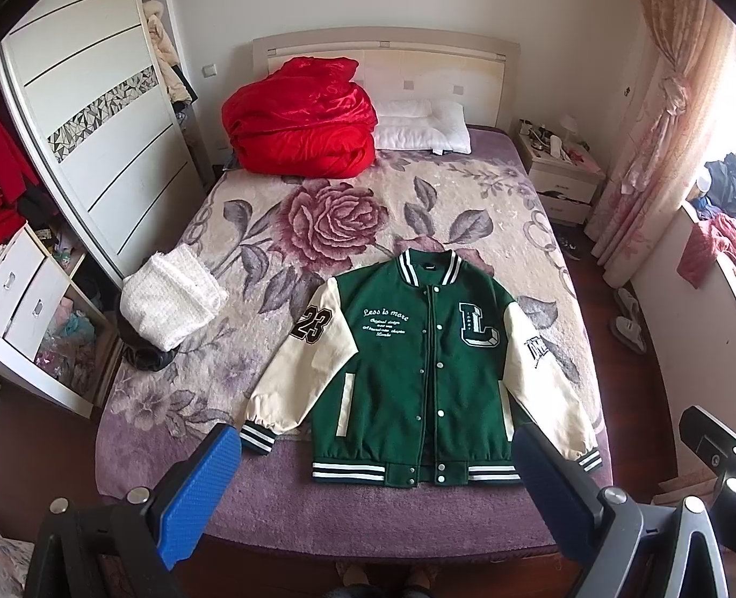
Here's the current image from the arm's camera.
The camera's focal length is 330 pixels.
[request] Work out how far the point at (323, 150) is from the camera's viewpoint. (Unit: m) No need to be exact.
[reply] 1.20
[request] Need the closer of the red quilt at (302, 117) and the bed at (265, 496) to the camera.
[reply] bed
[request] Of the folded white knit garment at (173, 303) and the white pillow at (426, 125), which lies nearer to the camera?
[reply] folded white knit garment
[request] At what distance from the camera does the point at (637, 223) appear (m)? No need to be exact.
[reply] 1.24
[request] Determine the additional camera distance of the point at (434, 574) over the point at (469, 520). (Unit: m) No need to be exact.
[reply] 0.21
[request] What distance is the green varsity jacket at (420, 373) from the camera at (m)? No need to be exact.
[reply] 0.80
